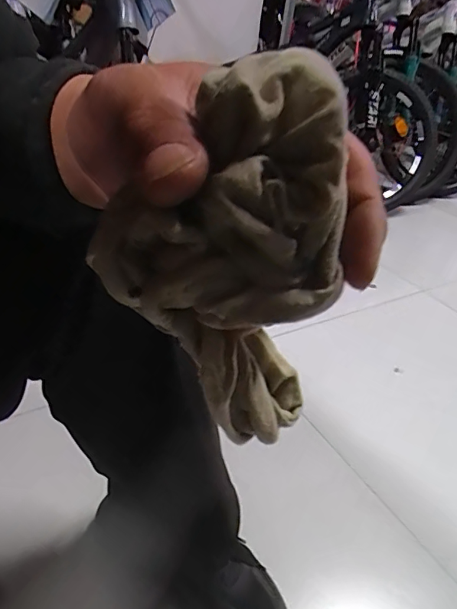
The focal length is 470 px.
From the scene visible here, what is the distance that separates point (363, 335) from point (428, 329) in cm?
16.9

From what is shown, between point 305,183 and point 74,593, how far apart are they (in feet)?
2.092

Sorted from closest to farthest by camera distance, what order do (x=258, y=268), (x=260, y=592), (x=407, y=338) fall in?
(x=258, y=268), (x=260, y=592), (x=407, y=338)

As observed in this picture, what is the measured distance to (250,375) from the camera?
0.599ft

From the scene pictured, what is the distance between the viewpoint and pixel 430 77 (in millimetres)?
1752

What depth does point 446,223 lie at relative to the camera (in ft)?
5.332

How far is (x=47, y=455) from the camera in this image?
698mm

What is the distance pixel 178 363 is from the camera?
424mm

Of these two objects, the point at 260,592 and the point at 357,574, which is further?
the point at 357,574

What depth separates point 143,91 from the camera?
13.8cm

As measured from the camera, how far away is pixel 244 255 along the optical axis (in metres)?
0.140

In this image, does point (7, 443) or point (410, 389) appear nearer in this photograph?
point (7, 443)

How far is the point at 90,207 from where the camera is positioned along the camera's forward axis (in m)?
0.250

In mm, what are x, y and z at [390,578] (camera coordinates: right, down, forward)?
(213, 361, 613)

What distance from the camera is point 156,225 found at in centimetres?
13.5

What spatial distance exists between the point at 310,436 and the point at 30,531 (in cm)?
44.8

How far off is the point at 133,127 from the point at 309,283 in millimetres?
70

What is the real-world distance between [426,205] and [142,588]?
150.5cm

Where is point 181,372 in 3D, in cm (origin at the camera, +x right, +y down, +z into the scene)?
(-4.3, 6.3, 43.1)

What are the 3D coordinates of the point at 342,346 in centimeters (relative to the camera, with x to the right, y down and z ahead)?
(24.5, 8.9, 100.1)

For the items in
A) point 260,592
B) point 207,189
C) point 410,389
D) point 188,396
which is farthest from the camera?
point 410,389

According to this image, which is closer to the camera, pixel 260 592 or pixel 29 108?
pixel 29 108

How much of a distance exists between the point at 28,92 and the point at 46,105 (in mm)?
21
